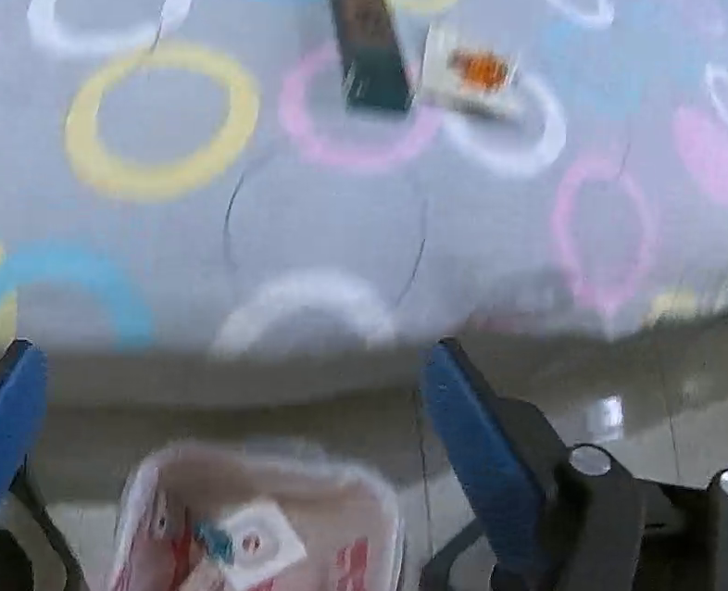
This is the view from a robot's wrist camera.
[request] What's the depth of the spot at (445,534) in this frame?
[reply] Around 70.7 centimeters.
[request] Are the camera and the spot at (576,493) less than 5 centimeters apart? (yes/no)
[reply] No
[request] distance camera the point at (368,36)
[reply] 32.2 centimeters.
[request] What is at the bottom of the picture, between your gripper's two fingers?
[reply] An open bin with some items inside.
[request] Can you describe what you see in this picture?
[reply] Your gripper is over the edge of a grey cloth with colourful ring patterns, where a dark object and a small white item with an orange design lie, and a bin with a few things inside stands on the tiled floor below.
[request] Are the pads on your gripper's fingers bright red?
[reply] No, they're blue.
